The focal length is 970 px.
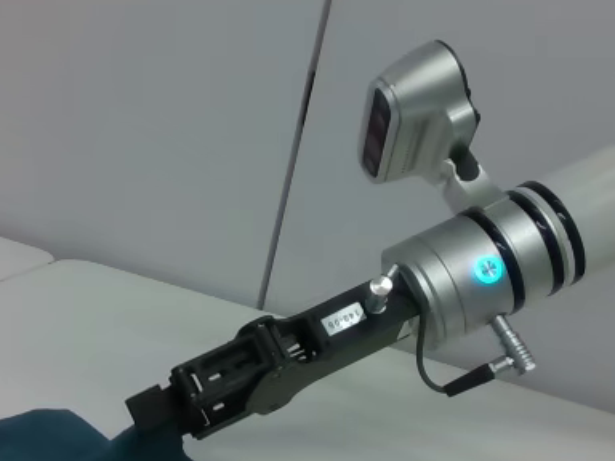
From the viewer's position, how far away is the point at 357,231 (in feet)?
2.724

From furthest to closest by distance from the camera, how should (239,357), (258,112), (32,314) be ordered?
(258,112), (32,314), (239,357)

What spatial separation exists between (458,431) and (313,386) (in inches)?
4.05

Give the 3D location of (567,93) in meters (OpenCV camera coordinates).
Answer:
(0.197, -0.104, 0.782)

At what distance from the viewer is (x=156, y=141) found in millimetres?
850

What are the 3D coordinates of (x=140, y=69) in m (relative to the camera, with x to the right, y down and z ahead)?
(-0.144, -0.139, 0.842)

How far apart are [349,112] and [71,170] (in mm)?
256

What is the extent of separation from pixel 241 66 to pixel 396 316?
1.257ft

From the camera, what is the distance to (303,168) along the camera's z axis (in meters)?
0.831

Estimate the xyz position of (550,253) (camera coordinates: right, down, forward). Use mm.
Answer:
(122, 12, 512)

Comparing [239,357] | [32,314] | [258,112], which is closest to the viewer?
[239,357]

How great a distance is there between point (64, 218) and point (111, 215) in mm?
46

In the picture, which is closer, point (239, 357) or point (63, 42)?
point (239, 357)

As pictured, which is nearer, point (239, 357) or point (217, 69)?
point (239, 357)

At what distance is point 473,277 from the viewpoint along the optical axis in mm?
505

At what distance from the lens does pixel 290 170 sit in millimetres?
835

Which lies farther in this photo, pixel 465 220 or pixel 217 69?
pixel 217 69

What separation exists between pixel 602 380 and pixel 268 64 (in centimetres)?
37.1

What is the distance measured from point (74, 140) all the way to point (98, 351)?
0.273 m

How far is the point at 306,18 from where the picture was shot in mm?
809

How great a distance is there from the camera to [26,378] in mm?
582

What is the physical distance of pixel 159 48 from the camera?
2.741 ft

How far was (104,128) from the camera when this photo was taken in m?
0.857
